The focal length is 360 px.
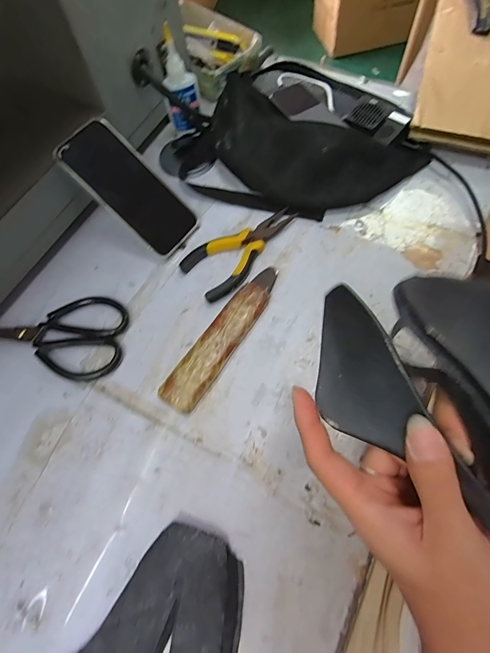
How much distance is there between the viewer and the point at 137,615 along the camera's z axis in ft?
0.949

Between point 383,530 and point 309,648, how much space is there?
0.162 metres

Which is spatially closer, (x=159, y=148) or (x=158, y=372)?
(x=158, y=372)

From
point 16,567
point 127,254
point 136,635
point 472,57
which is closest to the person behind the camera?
point 136,635

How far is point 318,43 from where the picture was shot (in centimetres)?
196.0

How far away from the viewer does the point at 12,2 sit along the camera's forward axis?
36.1cm

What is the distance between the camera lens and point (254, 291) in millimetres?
404

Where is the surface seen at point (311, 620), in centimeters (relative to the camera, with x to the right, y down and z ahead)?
(5.4, 24.0, 29.4)

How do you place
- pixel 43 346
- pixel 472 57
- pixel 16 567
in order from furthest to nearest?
pixel 472 57 → pixel 43 346 → pixel 16 567

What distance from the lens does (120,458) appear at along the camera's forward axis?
1.164ft

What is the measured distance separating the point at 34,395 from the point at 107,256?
0.184 metres

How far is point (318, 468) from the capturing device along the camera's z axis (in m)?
0.231

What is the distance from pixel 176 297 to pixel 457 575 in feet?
1.141

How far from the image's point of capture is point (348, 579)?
30.4cm

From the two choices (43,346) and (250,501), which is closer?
(250,501)

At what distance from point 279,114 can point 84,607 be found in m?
0.566

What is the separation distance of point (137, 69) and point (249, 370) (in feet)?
1.308

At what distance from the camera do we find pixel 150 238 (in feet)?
1.414

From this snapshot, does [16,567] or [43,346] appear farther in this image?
[43,346]

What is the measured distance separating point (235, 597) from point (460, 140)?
564 mm

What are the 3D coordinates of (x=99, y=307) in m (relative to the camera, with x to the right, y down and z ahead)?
(-0.169, -0.022, 0.420)

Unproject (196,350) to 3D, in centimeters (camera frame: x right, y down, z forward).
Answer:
(-5.1, 2.5, 38.0)

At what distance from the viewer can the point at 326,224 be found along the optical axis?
0.454 metres
